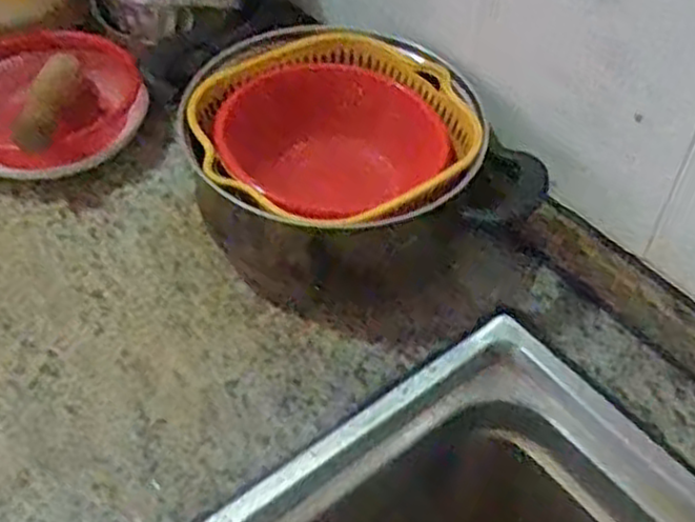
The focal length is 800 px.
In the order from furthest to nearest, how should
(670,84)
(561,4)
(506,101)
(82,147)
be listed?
(82,147), (506,101), (561,4), (670,84)

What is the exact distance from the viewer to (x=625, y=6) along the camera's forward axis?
535 millimetres

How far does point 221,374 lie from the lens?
2.005 feet

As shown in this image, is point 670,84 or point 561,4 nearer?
point 670,84

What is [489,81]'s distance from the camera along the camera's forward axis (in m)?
0.648

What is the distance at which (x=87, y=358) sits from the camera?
0.626 metres

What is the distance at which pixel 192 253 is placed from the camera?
0.688m

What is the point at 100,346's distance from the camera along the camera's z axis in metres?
0.632

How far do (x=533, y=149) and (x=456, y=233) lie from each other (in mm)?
90

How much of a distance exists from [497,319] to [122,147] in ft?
1.250

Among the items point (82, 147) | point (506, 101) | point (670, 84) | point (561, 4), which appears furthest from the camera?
point (82, 147)

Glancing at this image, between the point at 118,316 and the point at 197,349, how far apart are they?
7.7 centimetres

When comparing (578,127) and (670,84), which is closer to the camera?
(670,84)

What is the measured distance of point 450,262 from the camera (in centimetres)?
64.8

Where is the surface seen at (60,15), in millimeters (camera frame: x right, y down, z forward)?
(-283, -242, 801)

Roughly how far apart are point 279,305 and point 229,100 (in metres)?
0.168

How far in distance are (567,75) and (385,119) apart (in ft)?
0.502

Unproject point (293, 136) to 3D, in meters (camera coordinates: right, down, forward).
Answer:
(-0.044, -0.102, 0.655)

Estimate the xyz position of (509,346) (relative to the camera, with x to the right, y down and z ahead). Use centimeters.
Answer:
(12.6, 6.7, 61.9)

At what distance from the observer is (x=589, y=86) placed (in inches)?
22.74

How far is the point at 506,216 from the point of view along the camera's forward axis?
64.7 centimetres

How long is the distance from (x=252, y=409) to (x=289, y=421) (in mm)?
29

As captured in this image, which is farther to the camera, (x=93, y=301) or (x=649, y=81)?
(x=93, y=301)
